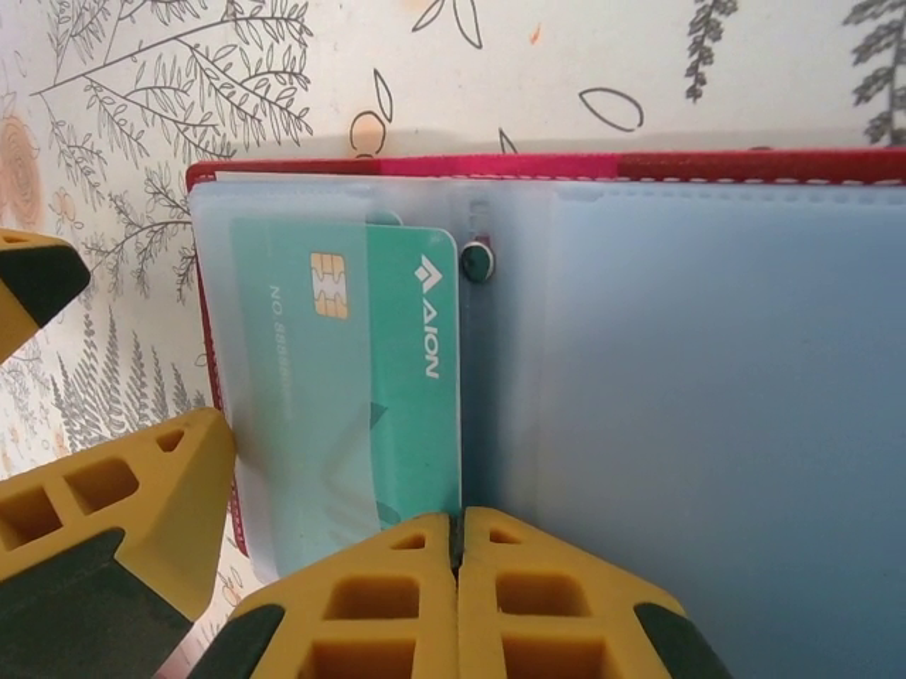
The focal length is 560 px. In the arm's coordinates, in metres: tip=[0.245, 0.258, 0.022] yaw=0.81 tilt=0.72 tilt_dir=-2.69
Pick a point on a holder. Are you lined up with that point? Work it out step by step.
Holder: at (566, 166)
Spot straight below the gripper: (490, 519)
Offset right in the image ≈ 0.013 m
Offset up in the image ≈ 0.060 m
Image right, in the arm's axes = (cos(yaw), sin(yaw)) = (cos(0.81), sin(0.81)) = (0.689, 0.724)
Image up, in the arm's axes = (-sin(yaw), cos(yaw)) = (-0.724, 0.689)
Move = offset right × image right + offset up × image up = 0.013 × (0.689, 0.724) + 0.060 × (-0.724, 0.689) = (-0.034, 0.051) m
New position = tip + move = (0.245, 0.258) + (-0.034, 0.051) = (0.211, 0.309) m
Distance to move = √((-0.034)² + 0.051²) = 0.061 m
Lined up (within 0.02 m)? 0.061 ≥ 0.02, so no
